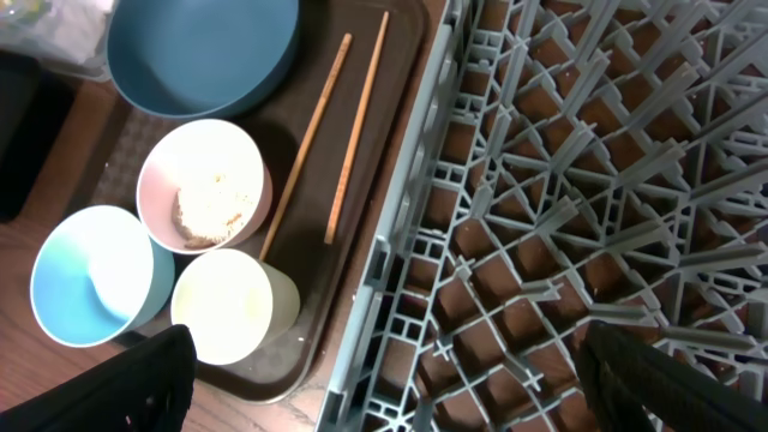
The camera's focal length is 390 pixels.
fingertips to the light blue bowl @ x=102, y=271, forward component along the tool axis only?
Still 247 millimeters.
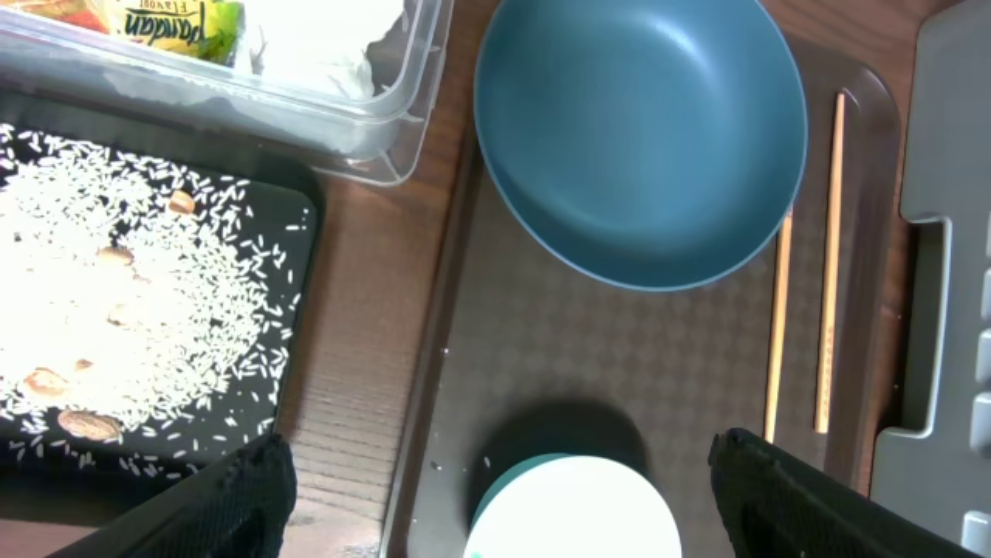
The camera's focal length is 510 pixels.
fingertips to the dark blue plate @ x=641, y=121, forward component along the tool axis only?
Still 271 millimeters.
